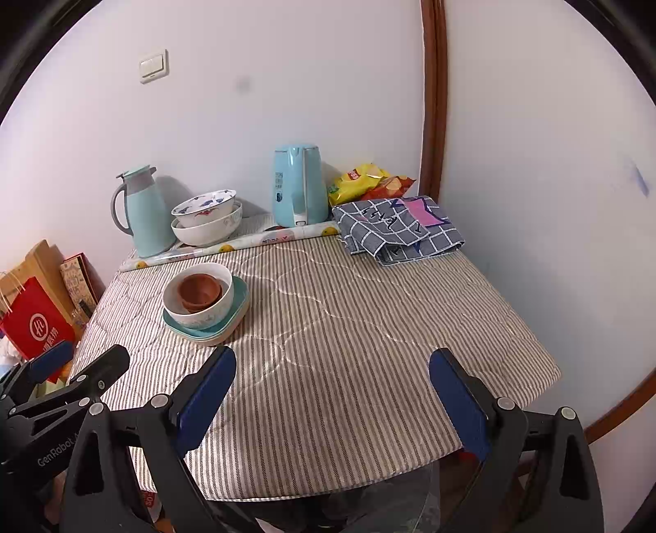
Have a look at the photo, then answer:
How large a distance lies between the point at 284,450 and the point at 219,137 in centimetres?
70.2

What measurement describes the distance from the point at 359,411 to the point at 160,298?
0.435 metres

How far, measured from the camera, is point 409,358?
333 mm

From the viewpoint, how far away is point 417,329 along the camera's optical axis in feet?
1.222

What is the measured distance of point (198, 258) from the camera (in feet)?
1.763

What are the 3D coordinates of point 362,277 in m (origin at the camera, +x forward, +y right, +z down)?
(0.474, 0.055, -0.003)

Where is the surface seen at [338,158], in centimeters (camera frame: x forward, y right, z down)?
(67.5, 1.5, -35.0)

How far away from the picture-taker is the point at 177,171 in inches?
22.35

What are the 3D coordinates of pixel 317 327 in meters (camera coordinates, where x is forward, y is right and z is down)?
(0.380, -0.024, 0.073)

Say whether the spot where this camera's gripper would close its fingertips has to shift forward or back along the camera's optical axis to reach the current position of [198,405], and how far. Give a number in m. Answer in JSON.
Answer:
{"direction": "back", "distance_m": 0.056}

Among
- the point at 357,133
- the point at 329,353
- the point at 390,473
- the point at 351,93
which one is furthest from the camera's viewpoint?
the point at 357,133

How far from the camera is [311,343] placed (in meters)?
0.357

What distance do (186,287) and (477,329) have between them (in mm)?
478

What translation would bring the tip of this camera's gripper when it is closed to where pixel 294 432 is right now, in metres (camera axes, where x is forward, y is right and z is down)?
(0.126, -0.046, 0.143)

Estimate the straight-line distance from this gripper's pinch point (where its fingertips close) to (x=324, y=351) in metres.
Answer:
0.227

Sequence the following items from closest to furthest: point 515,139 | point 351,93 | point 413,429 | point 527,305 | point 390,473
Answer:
point 390,473
point 413,429
point 515,139
point 527,305
point 351,93

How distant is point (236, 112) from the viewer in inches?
20.61

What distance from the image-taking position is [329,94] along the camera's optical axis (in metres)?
0.553

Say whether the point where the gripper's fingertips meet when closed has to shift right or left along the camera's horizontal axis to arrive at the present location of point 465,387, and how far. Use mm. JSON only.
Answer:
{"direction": "right", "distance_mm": 48}

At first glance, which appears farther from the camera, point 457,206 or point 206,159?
point 457,206

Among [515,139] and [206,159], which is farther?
[206,159]

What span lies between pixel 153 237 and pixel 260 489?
2.008ft

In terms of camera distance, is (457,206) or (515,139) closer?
(515,139)

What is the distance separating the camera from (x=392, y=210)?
1.836 ft

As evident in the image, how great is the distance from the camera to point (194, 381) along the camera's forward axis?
80 millimetres

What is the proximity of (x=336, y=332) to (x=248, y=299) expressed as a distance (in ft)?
0.497

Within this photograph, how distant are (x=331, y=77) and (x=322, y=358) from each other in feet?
2.226
